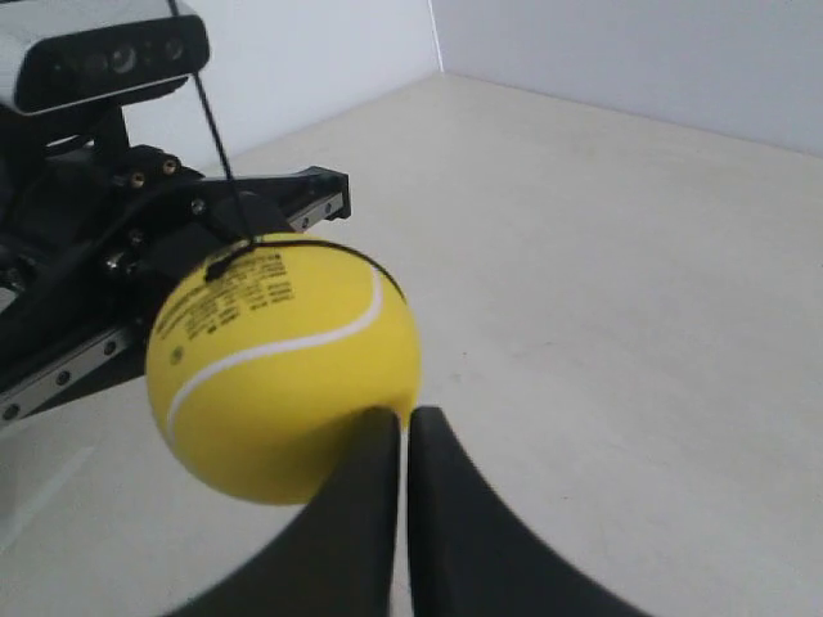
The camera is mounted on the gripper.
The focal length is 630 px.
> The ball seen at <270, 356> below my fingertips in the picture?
No.
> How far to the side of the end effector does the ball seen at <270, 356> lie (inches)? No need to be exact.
I need to move sideways to line up with the ball seen at <270, 356>, and the move is 1 in left.
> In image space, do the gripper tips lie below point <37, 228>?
Yes.
